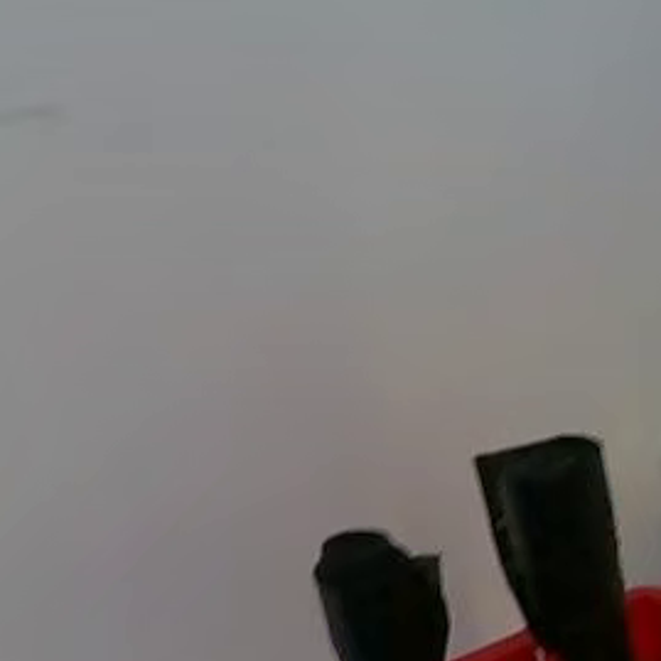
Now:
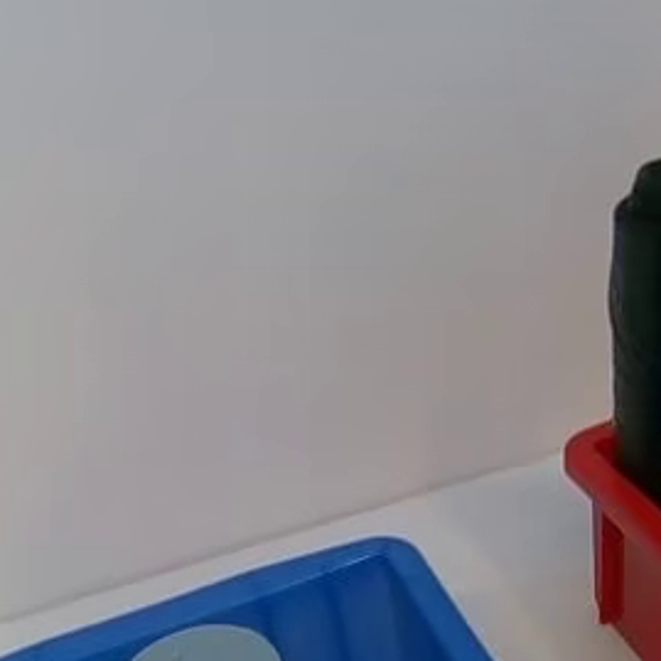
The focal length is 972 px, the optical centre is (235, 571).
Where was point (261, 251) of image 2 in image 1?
[97, 601]
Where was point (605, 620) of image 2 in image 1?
out of view
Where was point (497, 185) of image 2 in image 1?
[270, 532]
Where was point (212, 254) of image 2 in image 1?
[59, 608]
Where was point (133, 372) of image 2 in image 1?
out of view
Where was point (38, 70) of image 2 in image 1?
out of view
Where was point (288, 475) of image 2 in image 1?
out of view
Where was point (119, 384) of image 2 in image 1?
out of view
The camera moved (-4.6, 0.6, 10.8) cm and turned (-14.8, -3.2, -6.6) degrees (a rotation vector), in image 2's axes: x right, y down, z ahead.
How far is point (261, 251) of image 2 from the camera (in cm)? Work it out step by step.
In image 1: (97, 601)
Lens distortion: small
Corrected for the turn = (97, 601) rotated by (14.8, 3.2, 6.6) degrees = (161, 334)
Parallax in x = 161 - 261 = -100 px
Pixels from centre = 161 - 235 = -74 px
Depth = (focal length × move right - pixels from centre × move ahead) / parallax = (972 × (-4.6) - (-74) × 10.8) / (-100) = (-4471.2 - (-799.2)) / (-100) = -3672 / (-100) = 36.7 cm
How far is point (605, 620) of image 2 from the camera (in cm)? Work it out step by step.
In image 1: out of view, so can't triangulate
Depth by eye ≈ 35.3 cm
